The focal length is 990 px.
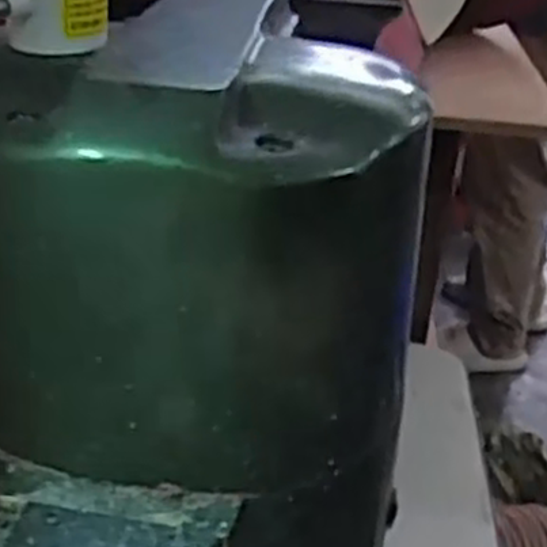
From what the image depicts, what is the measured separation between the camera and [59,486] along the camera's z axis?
1.194 ft

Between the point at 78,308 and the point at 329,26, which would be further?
the point at 329,26

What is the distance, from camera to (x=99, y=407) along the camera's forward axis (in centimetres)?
35.5

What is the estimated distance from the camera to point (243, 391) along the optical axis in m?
0.357

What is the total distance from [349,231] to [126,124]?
8.7 cm

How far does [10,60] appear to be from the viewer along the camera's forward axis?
37.5 centimetres

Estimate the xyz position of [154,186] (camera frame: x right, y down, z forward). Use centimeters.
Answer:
(-3.9, -2.8, 32.3)

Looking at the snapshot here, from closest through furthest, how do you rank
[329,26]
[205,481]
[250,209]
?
[250,209] → [205,481] → [329,26]

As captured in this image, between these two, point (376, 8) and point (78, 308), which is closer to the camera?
point (78, 308)

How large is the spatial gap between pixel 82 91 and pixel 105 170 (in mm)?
31

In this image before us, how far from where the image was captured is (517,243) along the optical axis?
2.087 m

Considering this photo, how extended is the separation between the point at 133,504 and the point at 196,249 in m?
0.100

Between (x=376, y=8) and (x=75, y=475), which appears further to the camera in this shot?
(x=376, y=8)

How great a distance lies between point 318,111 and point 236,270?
6.5 cm

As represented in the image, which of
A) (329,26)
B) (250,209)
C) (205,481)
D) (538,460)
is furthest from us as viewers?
(538,460)

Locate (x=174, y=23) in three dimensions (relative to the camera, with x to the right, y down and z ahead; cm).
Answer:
(-4.4, -11.0, 43.6)

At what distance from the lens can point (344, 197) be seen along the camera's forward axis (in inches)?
13.66

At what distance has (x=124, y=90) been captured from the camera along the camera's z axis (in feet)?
1.089

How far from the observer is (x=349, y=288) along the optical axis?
36.2 cm

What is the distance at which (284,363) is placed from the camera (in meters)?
0.358

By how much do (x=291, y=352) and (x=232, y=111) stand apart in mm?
87

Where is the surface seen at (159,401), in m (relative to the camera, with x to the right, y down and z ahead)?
(-0.041, 0.046, 0.353)
